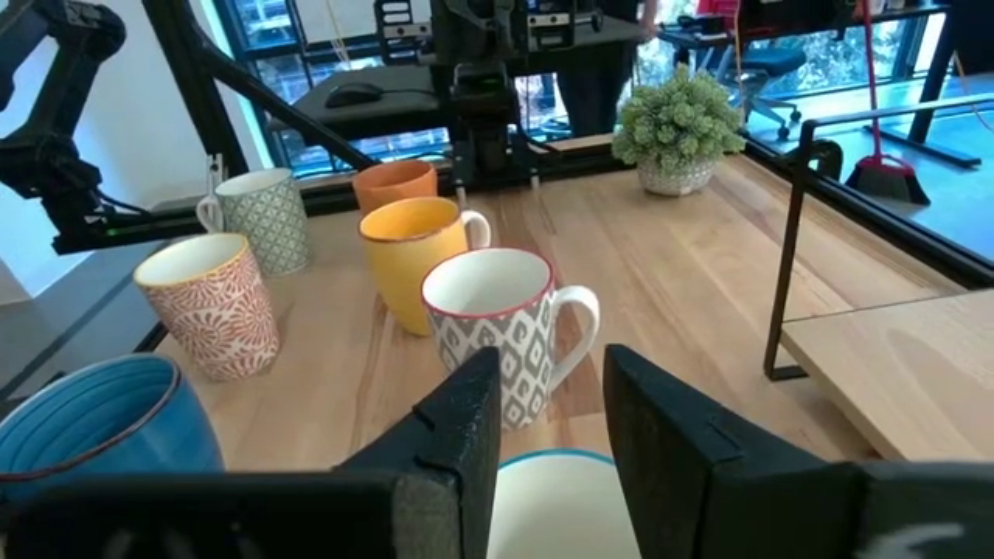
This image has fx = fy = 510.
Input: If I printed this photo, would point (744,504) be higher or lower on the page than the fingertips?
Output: Point (744,504) is lower in the photo.
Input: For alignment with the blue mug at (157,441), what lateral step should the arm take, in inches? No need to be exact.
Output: Approximately 7 inches to the left.
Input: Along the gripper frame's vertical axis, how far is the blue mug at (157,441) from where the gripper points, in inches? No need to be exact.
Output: Move 4 inches down.
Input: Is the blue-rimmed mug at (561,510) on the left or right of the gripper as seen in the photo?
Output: Should be right.
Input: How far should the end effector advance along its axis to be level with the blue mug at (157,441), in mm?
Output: Roughly 112 millimetres.
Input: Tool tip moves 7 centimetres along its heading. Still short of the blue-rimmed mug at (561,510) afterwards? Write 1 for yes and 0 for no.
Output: 0
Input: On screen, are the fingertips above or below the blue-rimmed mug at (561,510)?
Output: In the shot, the fingertips are above the blue-rimmed mug at (561,510).
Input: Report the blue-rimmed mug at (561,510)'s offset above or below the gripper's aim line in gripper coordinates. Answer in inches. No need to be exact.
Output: The gripper should go 4 inches down.
